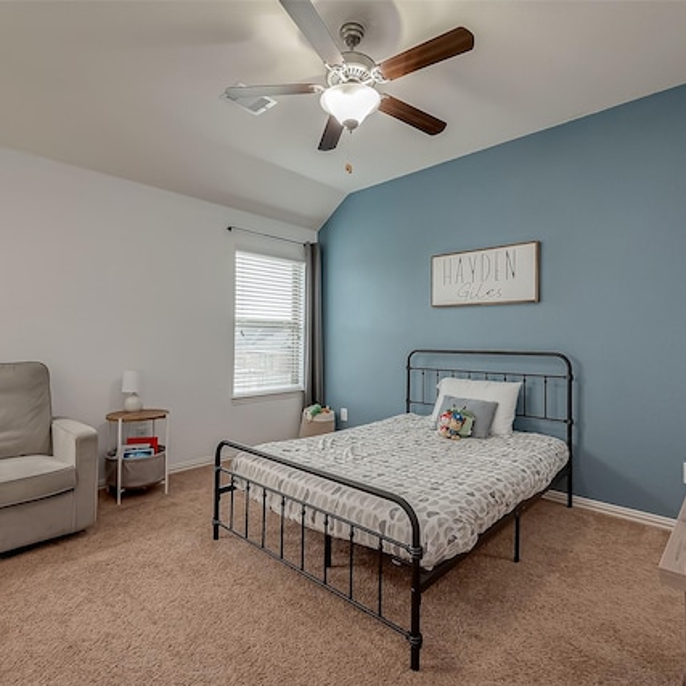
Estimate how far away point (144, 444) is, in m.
3.533
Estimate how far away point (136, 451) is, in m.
3.443
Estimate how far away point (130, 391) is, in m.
3.547
